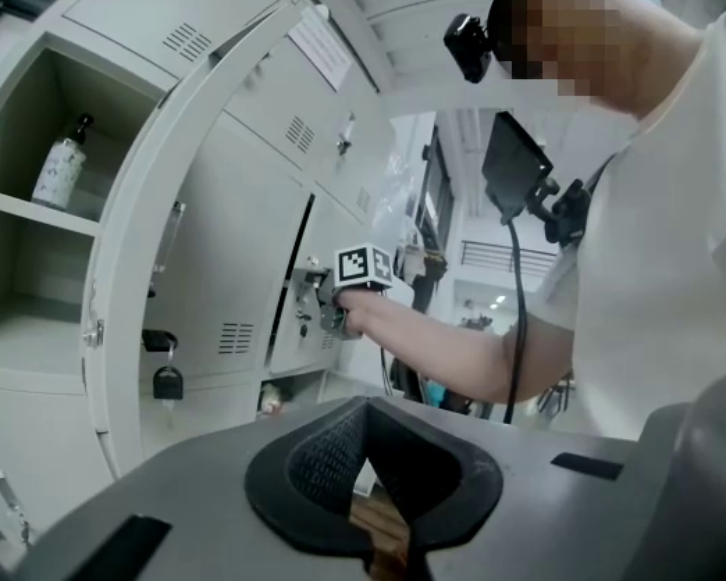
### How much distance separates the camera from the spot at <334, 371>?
26.1 inches

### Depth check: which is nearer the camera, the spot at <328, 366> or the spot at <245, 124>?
the spot at <245, 124>

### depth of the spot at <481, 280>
214.8 inches

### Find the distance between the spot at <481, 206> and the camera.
218.8 inches

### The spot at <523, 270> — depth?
199.4 inches

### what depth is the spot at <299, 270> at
18.3 inches

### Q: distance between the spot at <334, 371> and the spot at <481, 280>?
232.9 inches

